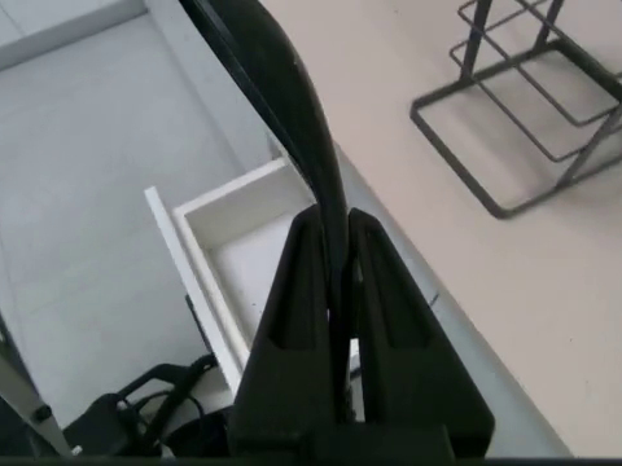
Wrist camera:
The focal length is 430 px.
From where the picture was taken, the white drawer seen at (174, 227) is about 600 millimeters away.
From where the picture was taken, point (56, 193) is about 1293 millimeters away.
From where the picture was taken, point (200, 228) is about 686 millimeters away.
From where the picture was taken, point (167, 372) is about 824 millimeters away.
